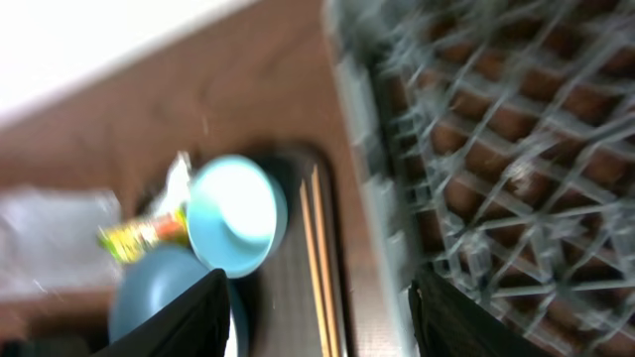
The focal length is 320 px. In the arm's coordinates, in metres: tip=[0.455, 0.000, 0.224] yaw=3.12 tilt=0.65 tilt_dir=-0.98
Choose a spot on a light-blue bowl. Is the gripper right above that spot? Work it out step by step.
Light-blue bowl: pixel (236, 206)
Where the gripper would land: (402, 240)
Gap right in the picture ~ -0.205 m
Gap up in the picture ~ 0.025 m
Picture right, in the arm's axes = (cos(yaw), sin(yaw)) = (cos(3.12), sin(3.12)) = (-1.000, 0.022)
Picture up, in the arm's axes = (-sin(yaw), cos(yaw)) = (-0.022, -1.000)
Move = gap right * picture right + gap up * picture up = -0.205 * (-1.000, 0.022) + 0.025 * (-0.022, -1.000) = (0.204, -0.030) m
Goal = tip + move = (0.455, 0.000) + (0.204, -0.030) = (0.659, -0.030) m
Length of the move = sqrt(0.204**2 + (-0.030)**2) = 0.206 m
Lined up (within 0.02 m)? 0.206 >= 0.02, so no
